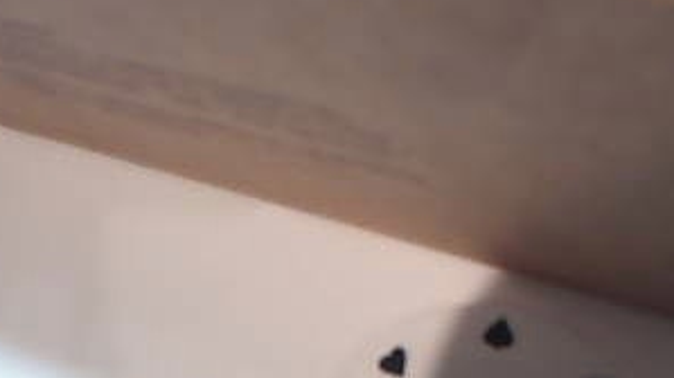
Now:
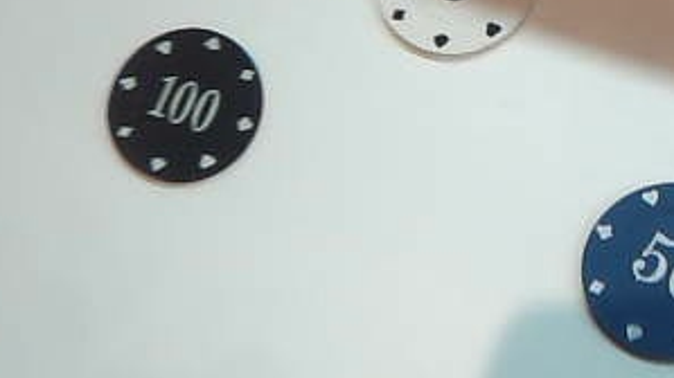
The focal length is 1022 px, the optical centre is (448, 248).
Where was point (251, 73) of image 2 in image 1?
out of view
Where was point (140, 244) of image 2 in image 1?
out of view
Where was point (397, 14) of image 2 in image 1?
out of view
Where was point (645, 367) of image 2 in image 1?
out of view
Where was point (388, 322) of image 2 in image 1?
out of view
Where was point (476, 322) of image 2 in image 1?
out of view
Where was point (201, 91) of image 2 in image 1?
out of view
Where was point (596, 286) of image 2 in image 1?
out of view
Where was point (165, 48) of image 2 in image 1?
out of view
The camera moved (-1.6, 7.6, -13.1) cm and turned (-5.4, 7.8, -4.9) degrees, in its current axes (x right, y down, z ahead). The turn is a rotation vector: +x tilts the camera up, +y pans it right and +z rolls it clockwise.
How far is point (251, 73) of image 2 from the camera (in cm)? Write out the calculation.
Match in image 1: out of view, so can't triangulate
Depth by eye: about 24.1 cm
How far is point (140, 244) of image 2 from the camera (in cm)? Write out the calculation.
Match in image 1: out of view, so can't triangulate
Depth by eye: about 23.8 cm
